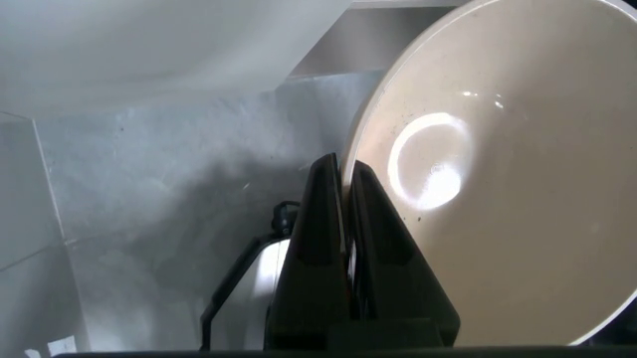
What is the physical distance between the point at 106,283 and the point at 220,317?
0.310 meters

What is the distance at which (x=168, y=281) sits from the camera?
68.0cm

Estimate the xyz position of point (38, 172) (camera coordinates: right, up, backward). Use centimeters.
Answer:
(-47.2, 2.0, -54.4)

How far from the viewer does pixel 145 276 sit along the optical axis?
660 millimetres

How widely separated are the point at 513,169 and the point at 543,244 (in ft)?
0.142

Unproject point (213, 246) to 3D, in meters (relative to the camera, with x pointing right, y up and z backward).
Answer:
(-0.224, -0.134, -0.702)

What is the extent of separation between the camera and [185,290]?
0.697 metres

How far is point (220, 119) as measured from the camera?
67.2 cm

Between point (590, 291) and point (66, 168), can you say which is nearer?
point (590, 291)

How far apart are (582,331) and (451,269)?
62mm

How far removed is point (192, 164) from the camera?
0.661 meters

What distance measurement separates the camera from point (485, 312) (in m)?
0.166

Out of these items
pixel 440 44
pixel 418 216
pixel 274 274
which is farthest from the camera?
pixel 274 274

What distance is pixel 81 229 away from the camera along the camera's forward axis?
601 millimetres

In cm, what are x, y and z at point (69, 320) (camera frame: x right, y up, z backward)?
(-44.3, -24.4, -57.5)

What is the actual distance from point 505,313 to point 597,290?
0.044 metres

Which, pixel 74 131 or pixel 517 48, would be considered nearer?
pixel 517 48

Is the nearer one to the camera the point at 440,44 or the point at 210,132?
the point at 440,44

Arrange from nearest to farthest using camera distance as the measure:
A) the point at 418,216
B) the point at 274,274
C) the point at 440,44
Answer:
1. the point at 440,44
2. the point at 418,216
3. the point at 274,274

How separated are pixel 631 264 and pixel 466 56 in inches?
4.95

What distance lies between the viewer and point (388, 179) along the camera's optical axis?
17.6cm

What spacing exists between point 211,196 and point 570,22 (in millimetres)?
650

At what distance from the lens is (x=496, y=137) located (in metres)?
0.178
